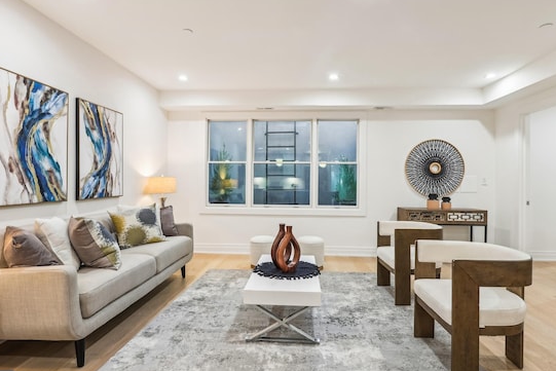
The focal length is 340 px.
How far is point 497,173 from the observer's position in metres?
5.54

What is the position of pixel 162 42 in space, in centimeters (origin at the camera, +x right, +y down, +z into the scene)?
(-119, -147, 348)

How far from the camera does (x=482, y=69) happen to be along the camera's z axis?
427 centimetres

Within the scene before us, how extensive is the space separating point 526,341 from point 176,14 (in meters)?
3.84

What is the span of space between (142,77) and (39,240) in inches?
118

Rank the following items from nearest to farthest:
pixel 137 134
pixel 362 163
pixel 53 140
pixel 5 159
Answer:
1. pixel 5 159
2. pixel 53 140
3. pixel 137 134
4. pixel 362 163

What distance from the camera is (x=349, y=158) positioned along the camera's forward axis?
5.79 metres

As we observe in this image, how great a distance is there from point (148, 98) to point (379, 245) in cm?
381

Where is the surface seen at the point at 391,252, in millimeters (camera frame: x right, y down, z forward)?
(1208, 711, 3738)

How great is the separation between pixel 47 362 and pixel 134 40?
2879 millimetres

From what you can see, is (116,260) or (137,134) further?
(137,134)

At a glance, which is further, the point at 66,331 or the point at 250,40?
the point at 250,40

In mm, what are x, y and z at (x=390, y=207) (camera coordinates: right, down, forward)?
(1812, 343, 5634)

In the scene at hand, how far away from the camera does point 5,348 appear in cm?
243

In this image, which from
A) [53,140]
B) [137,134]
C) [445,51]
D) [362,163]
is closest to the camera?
[53,140]

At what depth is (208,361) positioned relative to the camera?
2.31m

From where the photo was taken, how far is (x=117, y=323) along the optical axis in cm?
295

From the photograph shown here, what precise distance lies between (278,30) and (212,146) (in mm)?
3049

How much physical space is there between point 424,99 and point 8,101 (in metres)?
5.06

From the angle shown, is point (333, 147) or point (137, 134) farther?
point (333, 147)

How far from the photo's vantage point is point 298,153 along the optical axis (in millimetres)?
5833

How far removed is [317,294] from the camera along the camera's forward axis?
8.15ft

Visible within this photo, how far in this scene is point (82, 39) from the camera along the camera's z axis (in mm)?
3413
